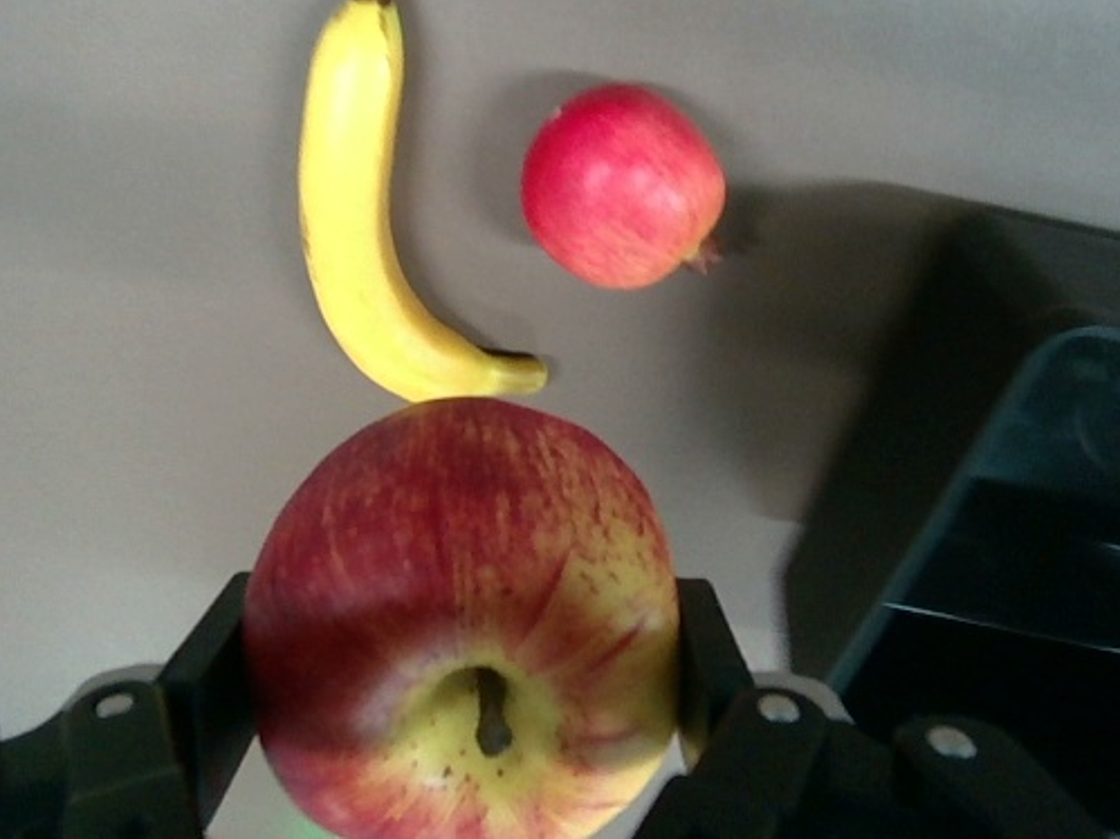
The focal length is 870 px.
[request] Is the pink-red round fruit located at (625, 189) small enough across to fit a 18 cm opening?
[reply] Yes
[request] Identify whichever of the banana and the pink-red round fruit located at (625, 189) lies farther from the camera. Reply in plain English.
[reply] Of the pair the banana and the pink-red round fruit located at (625, 189), the one farther out is the banana.
